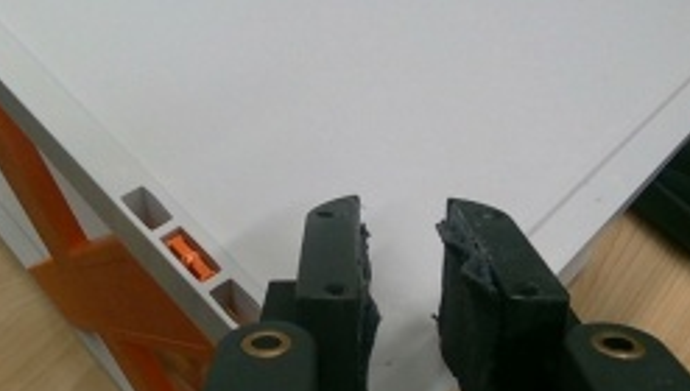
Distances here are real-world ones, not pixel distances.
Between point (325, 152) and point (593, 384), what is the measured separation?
8.4cm

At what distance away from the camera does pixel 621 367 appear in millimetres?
67

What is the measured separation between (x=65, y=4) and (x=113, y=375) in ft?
0.533

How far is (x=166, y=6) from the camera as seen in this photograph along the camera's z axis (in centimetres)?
16.7

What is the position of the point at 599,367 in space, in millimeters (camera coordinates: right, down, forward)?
(29, 19, 67)

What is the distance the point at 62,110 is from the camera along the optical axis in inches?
4.39

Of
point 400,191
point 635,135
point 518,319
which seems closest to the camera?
point 518,319

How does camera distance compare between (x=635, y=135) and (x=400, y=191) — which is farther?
(x=635, y=135)

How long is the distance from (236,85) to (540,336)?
0.327 ft

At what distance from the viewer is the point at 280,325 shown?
0.243 feet

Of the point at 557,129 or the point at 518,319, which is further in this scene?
the point at 557,129

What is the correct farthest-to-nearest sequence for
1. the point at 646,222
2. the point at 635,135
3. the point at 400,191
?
1. the point at 646,222
2. the point at 635,135
3. the point at 400,191

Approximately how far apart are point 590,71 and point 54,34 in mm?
142

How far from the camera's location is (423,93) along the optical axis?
0.162 meters

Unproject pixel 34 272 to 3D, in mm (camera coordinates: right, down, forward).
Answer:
(-132, 33, 254)

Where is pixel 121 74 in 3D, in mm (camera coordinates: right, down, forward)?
(-51, -28, 142)

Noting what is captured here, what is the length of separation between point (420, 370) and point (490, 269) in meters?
0.024

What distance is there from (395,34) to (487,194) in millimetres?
64

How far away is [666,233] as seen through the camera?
36.8 centimetres

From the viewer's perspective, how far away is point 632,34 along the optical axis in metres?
0.189

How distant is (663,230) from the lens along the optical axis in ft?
1.205

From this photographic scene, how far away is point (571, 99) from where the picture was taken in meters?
0.167

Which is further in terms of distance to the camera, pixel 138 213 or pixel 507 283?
pixel 138 213
